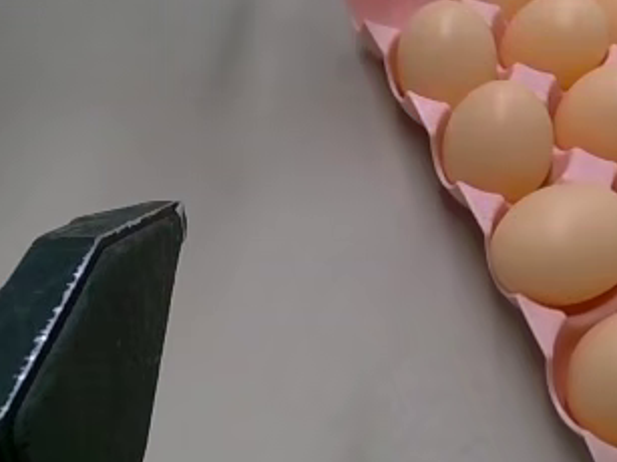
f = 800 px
camera to the egg carton at (415, 105) distance pls
I need it in metres.
=> about 0.293 m
What's the distance to pixel (157, 87) from the camera position in metres?
=> about 0.330 m
Pick the nearer of pixel (105, 312) and pixel (210, 97).
=> pixel (105, 312)
Could you work out the distance between pixel (340, 93) and the egg carton at (415, 105) in metres?
=> about 0.053 m
Check if pixel (340, 93) is closer to camera than pixel (378, 308). Return a boolean.
=> false
How far back from the lens is pixel (465, 157) in metres?
=> about 0.273 m
In this photo, does pixel (177, 53) lie less than 0.16 m from the point the shot was taken from? Return a boolean.
=> false
Work out how far pixel (210, 97) is from pixel (157, 87). I need it in metres.
=> about 0.022 m
